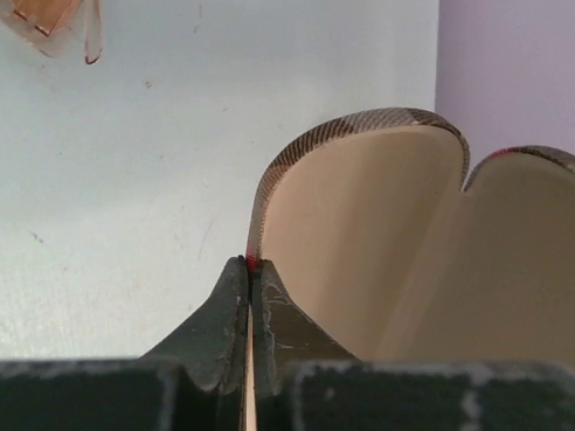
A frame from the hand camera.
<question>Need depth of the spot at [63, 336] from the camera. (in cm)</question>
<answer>28.4 cm from the camera.</answer>
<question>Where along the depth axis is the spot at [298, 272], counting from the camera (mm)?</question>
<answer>Depth: 152 mm.</answer>
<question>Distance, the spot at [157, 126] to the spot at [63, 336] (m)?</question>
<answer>The distance is about 0.141 m.</answer>
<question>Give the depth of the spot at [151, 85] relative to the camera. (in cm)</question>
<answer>31.3 cm from the camera.</answer>
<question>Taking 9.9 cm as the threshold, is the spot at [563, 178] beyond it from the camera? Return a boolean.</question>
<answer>true</answer>
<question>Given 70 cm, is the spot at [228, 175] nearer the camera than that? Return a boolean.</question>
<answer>true</answer>
